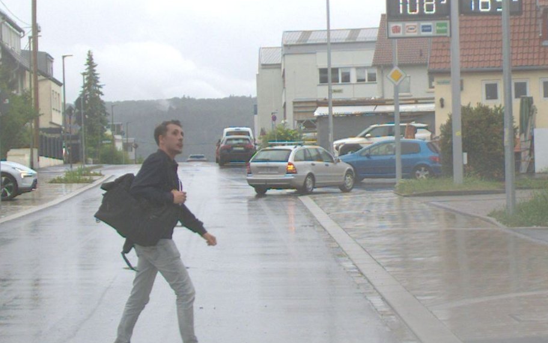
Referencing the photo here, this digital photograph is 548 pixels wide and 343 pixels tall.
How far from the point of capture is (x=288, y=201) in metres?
58.5

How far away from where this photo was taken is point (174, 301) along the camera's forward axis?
14.1 m

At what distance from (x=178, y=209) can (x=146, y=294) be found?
638 mm

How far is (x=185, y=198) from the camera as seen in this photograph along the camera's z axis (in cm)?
1416

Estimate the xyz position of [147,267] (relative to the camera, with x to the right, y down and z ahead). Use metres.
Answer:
(-0.88, 0.66, 14.27)

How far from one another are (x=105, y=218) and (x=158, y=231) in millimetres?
380

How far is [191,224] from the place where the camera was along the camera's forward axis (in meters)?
14.6

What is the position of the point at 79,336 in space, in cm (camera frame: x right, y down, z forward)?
(-156, 131, 1649)

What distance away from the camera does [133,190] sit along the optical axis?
550 inches

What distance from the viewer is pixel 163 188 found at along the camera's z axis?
14.1 meters

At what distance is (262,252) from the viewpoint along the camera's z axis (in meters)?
58.5

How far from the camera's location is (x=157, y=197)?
14026 millimetres

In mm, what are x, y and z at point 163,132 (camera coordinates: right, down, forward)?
(-766, -266, 14241)

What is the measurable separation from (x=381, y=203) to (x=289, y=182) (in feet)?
163

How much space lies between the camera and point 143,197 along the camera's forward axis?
14.0 metres
